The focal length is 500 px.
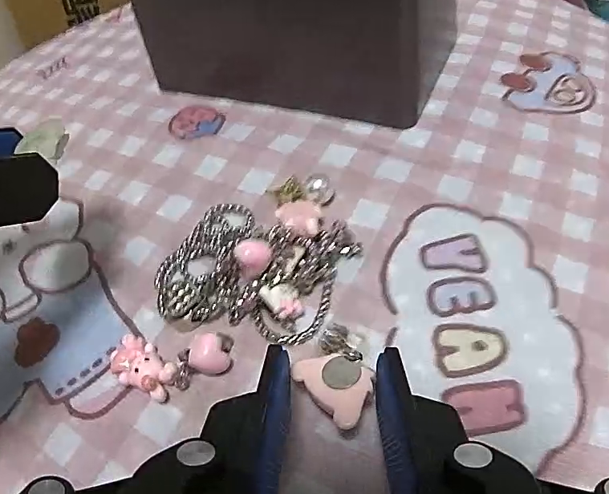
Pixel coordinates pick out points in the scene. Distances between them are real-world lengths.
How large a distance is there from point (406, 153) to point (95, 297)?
130mm

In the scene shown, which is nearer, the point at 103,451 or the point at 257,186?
the point at 103,451

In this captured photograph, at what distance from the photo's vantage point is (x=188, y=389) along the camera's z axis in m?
0.139

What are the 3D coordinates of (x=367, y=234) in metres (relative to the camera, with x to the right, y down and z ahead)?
(0.021, -0.004, 0.168)

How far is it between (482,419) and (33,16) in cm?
109.2

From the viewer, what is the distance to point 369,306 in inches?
5.91

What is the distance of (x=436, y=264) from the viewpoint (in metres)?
0.157

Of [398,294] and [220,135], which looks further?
[220,135]

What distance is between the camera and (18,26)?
0.880 m

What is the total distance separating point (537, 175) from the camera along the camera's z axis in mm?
176

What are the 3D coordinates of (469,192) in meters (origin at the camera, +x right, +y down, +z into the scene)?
(0.060, -0.020, 0.174)

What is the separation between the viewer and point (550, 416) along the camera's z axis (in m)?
0.118

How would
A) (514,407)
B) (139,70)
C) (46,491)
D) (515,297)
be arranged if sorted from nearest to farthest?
(46,491)
(514,407)
(515,297)
(139,70)

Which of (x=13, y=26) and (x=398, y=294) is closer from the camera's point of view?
(x=398, y=294)

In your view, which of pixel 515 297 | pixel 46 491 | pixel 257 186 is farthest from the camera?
pixel 257 186

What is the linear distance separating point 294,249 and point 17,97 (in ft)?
0.796

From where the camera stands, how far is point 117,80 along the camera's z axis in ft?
0.869

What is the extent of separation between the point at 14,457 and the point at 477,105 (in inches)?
9.03

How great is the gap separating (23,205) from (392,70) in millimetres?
139

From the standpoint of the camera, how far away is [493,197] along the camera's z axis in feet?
0.563

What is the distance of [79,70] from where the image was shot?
283 mm

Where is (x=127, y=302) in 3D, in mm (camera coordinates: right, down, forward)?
(-61, 19, 163)

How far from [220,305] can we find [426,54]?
130mm
